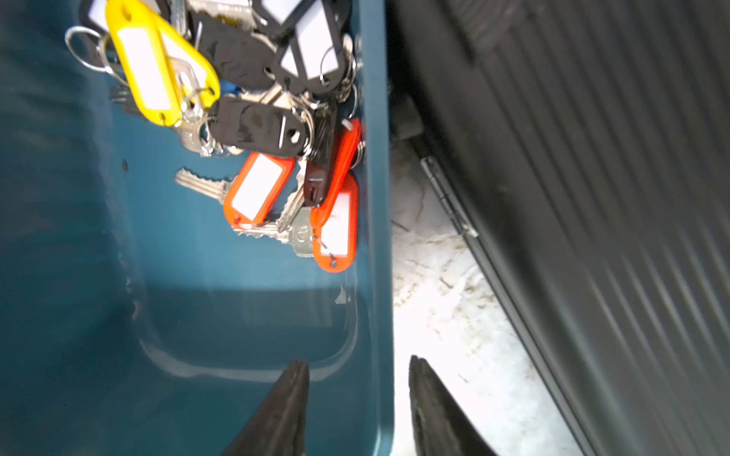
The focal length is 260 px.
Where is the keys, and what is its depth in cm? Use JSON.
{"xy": [244, 118], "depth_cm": 12.1}
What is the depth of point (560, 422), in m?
0.144
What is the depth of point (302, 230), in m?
0.140
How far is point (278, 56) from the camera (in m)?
0.113
